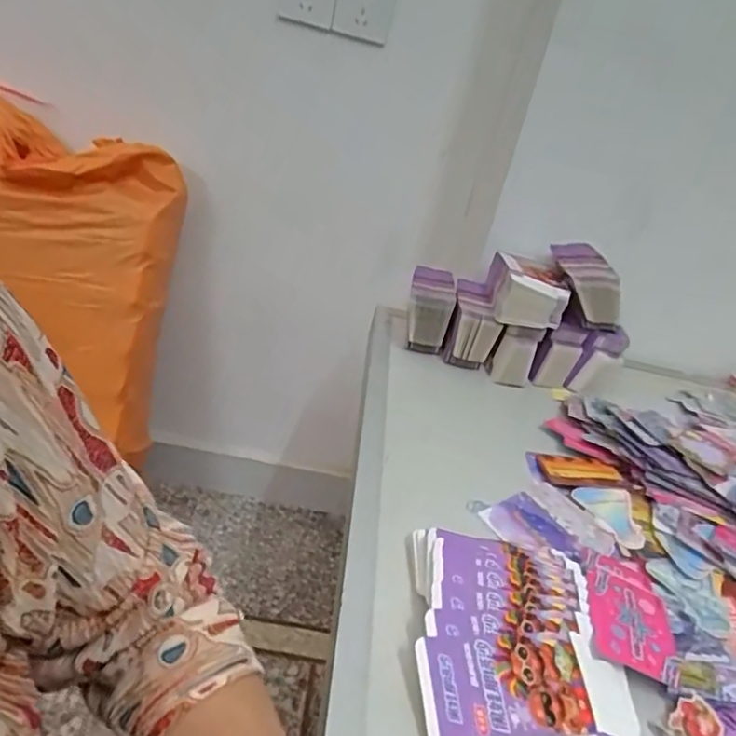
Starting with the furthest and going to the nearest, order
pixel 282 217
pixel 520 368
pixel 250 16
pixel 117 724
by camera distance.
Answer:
1. pixel 282 217
2. pixel 250 16
3. pixel 520 368
4. pixel 117 724

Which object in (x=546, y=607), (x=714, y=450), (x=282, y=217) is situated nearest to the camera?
(x=546, y=607)

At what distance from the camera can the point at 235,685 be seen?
12.07 inches

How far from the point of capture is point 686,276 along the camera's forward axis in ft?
3.415

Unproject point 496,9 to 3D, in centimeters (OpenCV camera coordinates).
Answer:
(13.5, -37.8, 65.0)

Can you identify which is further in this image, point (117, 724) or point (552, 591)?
point (552, 591)

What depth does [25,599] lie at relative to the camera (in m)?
0.246

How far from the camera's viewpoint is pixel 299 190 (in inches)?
50.87

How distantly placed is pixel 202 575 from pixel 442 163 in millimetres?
881

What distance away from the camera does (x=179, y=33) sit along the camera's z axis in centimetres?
112.7

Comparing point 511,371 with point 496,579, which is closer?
point 496,579

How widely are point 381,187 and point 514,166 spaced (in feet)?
1.065

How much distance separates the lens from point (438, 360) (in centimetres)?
83.4

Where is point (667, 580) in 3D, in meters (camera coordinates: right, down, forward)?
(0.262, 0.186, 0.538)

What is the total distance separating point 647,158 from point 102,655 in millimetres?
763

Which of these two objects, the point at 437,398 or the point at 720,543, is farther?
the point at 437,398

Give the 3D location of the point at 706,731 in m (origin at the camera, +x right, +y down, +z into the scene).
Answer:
(0.235, 0.253, 0.428)

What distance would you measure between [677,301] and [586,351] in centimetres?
35.8

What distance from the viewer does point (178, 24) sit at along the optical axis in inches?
43.80

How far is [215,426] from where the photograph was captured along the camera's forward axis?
1.454 m

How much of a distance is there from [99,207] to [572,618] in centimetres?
88.3

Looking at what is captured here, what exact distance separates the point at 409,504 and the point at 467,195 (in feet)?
2.173

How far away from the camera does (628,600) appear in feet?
1.621
